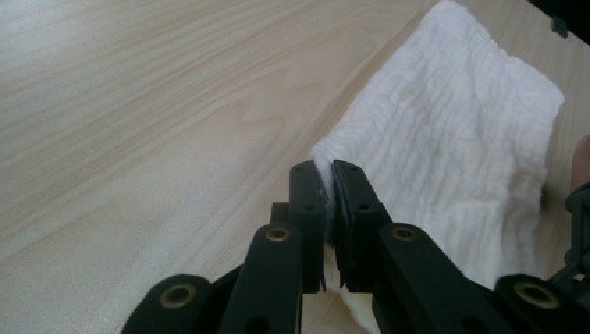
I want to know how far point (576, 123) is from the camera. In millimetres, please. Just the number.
277
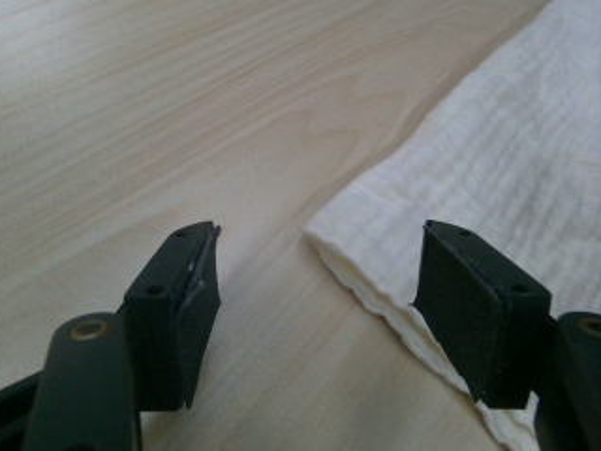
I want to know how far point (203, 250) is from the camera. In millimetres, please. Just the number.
91
